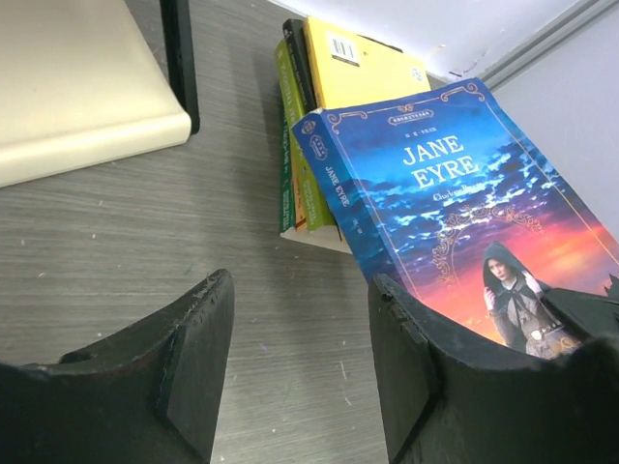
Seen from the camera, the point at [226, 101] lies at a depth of 0.413 m.
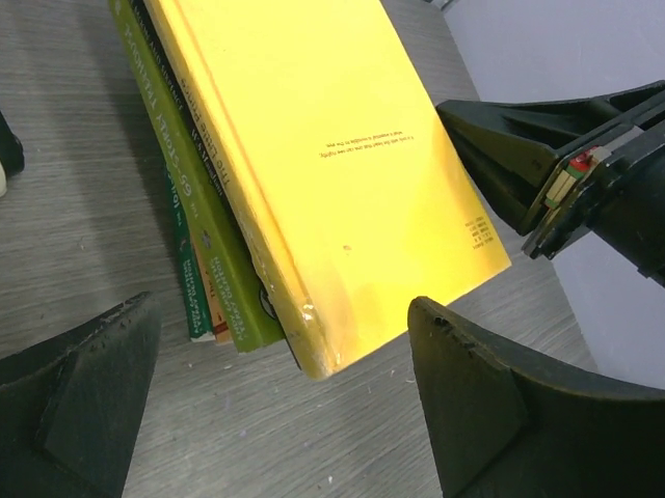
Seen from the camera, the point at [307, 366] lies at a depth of 0.171 m.
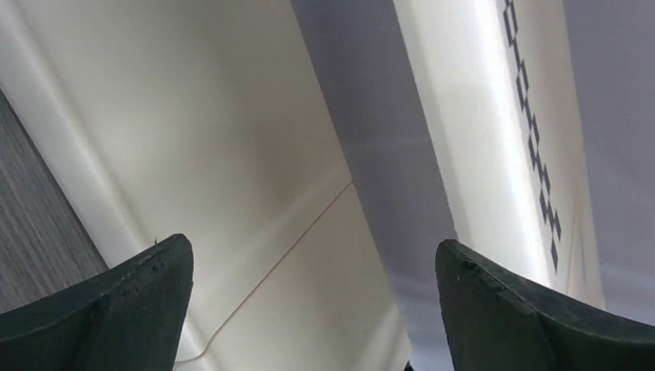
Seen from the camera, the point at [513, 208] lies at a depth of 0.146 m.
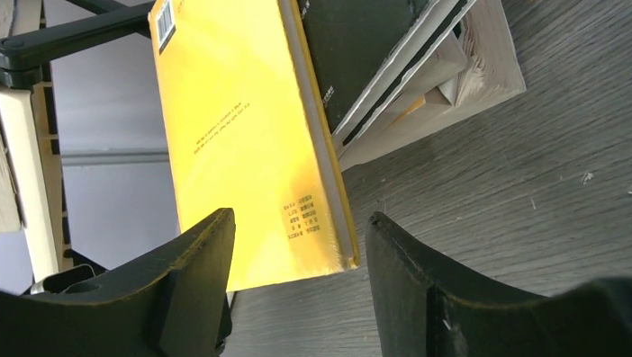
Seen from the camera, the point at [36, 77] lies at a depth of 0.266 m.
